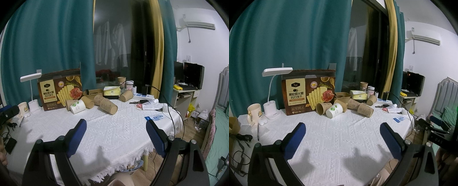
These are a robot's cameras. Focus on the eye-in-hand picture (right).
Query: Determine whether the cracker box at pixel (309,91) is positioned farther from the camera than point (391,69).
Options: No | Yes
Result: No
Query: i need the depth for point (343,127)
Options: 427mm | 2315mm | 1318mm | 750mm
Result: 427mm
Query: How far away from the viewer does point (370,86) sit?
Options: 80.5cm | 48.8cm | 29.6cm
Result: 80.5cm
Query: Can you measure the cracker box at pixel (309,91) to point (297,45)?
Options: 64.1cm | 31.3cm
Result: 31.3cm
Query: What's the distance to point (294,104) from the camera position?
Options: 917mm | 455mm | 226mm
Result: 455mm
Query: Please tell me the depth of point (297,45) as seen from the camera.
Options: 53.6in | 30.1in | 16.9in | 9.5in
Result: 16.9in
